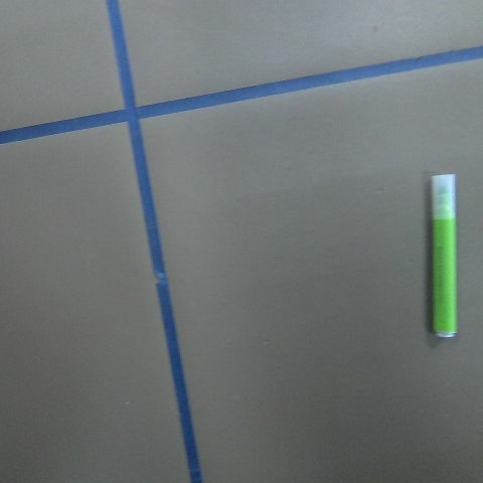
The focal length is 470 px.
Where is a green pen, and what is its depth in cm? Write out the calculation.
Position in the image: (444, 195)
Edge pixels: (443, 174), (445, 336)
Size in the image = √((445 − 443)² + (336 − 174)²) = 162 px
Real size ≈ 13.5 cm
Distance = focal length × real size ÷ size in the image = 470 × 13.5 ÷ 162 = 39.2 cm
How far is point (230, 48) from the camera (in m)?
0.378
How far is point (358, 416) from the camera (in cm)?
39.5
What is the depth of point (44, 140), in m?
0.379
